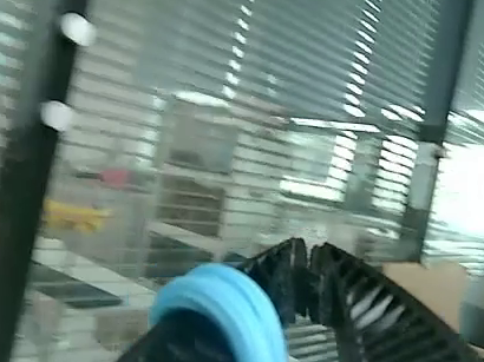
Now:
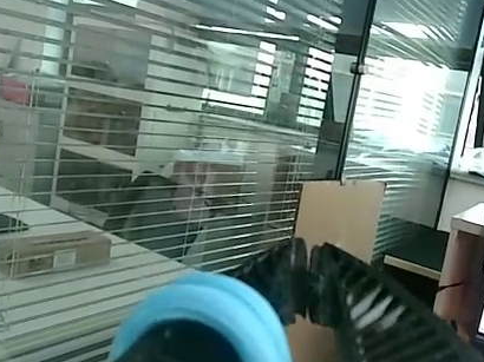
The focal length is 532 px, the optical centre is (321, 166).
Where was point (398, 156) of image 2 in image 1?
[478, 242]
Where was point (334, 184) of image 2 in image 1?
[414, 266]
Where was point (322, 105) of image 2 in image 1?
[401, 190]
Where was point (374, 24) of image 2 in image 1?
[455, 112]
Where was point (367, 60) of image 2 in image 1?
[446, 145]
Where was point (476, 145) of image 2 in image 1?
out of view
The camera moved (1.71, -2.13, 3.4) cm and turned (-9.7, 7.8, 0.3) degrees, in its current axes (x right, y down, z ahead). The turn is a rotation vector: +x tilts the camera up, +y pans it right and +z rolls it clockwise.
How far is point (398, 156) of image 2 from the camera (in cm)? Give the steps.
In image 1: (478, 242)
Lens distortion: small
Without the rotation = (478, 242) rotated by (9.7, -7.8, -0.3) degrees = (401, 150)
Shift in y = 150 - 156 = -6 px, too small to triangulate
Depth by eye ≈ 151.2 cm
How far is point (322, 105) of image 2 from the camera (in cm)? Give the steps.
In image 1: (401, 190)
Lens distortion: small
Without the rotation = (401, 190) rotated by (9.7, -7.8, -0.3) degrees = (328, 99)
Shift in x = 328 - 322 = 6 px, too small to triangulate
Depth by eye ≈ 113.2 cm
